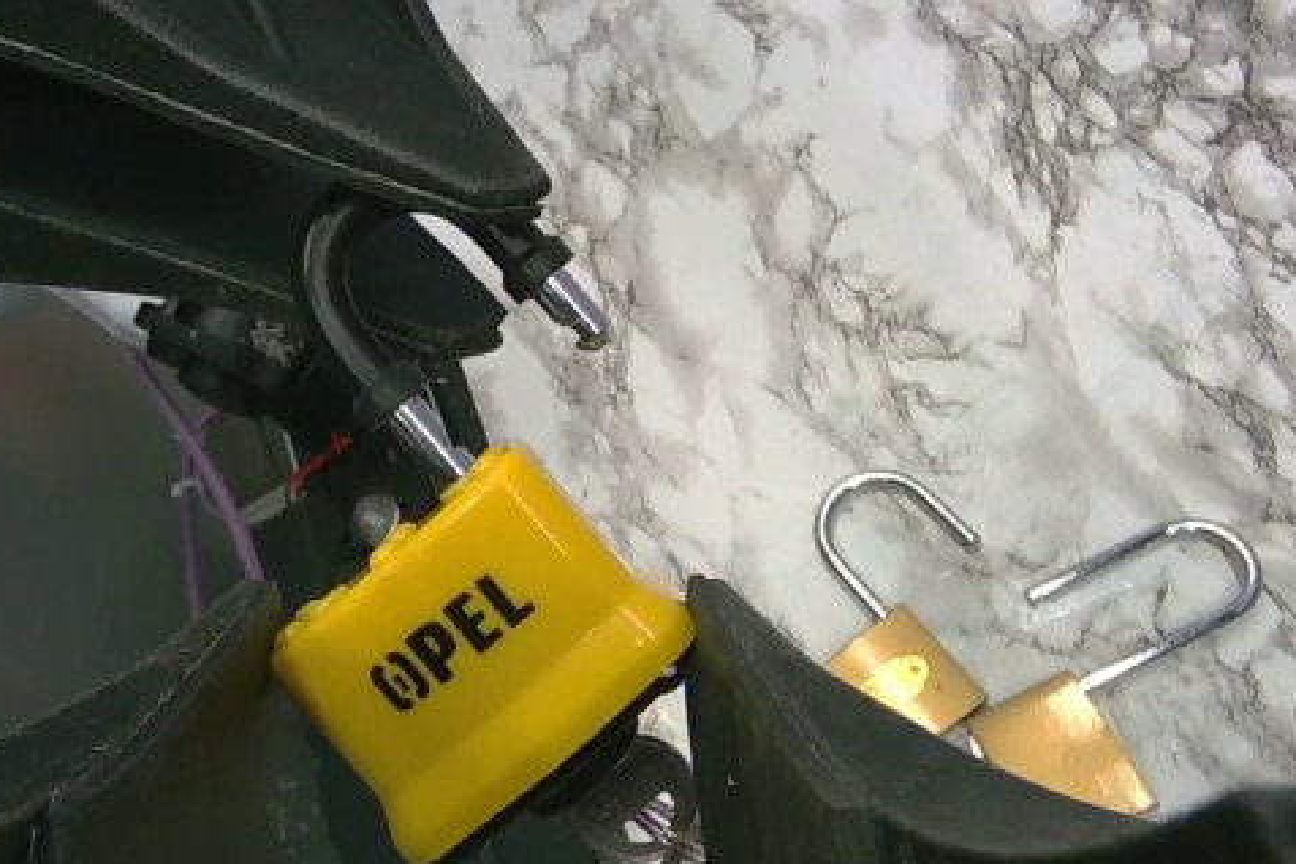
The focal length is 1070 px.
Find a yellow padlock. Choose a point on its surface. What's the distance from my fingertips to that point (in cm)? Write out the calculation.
Where the fingertips would meet: pixel (490, 600), depth ≈ 14.9 cm
Yellow padlock: pixel (493, 637), depth ≈ 13.1 cm
Ahead = object depth - fingertip depth = 13.1 - 14.9 = -1.8 cm
Right of the fingertips ≈ 0.1 cm
Down from the fingertips ≈ 0.2 cm
Distance = √(ahead² + right² + down²) = √((-1.8)² + 0.1² + 0.2²) = 1.8 cm
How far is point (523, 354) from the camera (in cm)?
57.9
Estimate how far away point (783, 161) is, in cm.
55.3
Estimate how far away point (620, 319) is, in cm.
56.1
